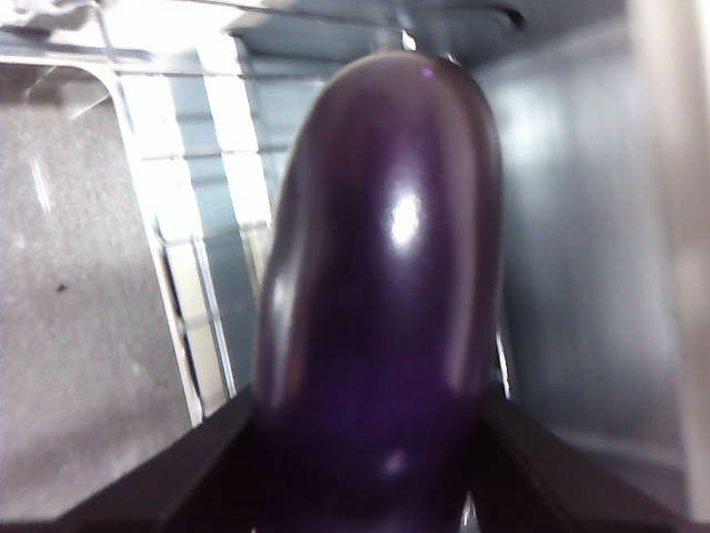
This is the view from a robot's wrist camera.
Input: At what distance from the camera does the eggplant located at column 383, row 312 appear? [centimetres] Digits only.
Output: 7.4
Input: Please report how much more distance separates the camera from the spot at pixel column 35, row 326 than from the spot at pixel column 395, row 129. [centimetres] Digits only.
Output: 10.2
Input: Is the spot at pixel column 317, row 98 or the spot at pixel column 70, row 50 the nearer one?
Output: spot at pixel column 317, row 98
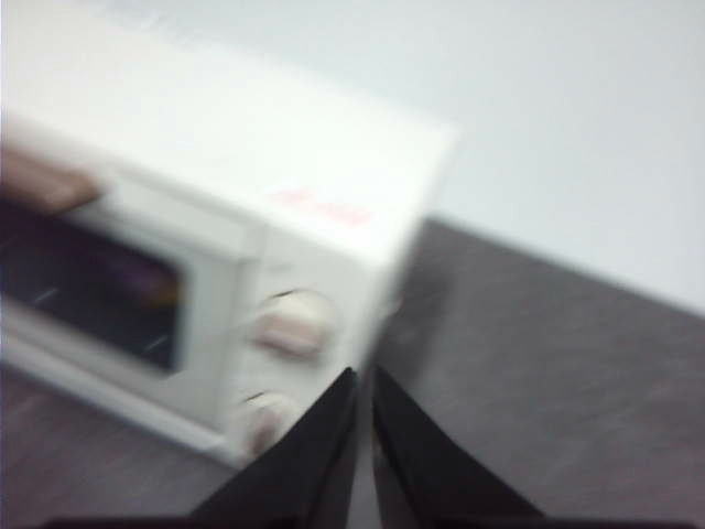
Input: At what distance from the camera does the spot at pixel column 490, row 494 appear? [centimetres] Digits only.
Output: 6.9
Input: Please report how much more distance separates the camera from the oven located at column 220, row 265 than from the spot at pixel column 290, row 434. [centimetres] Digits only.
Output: 15.4
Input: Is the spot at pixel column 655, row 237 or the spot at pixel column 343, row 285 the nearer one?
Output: spot at pixel column 343, row 285
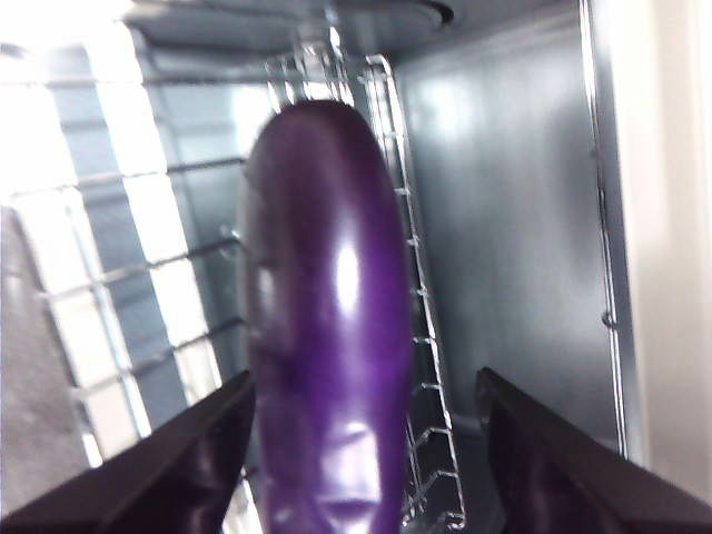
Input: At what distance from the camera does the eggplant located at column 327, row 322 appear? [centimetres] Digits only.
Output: 11.0
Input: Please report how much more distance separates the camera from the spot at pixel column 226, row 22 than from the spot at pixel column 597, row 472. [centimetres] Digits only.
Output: 8.7
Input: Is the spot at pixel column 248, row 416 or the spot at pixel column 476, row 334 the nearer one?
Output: spot at pixel column 248, row 416
